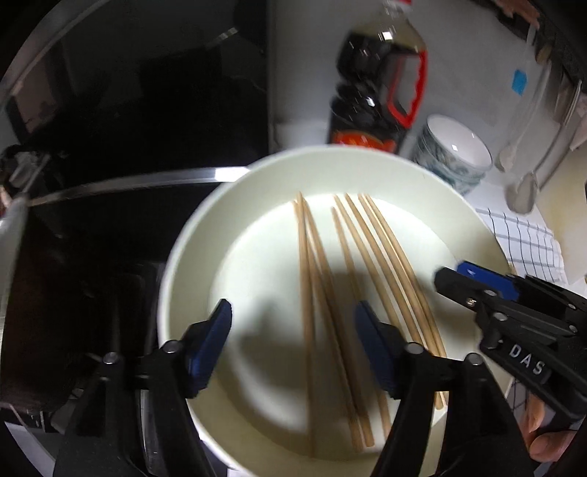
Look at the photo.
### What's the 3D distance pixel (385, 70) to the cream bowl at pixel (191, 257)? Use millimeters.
234

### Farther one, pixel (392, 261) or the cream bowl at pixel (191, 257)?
pixel (392, 261)

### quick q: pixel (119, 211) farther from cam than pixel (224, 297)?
Yes

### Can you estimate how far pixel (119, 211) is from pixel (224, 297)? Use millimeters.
236

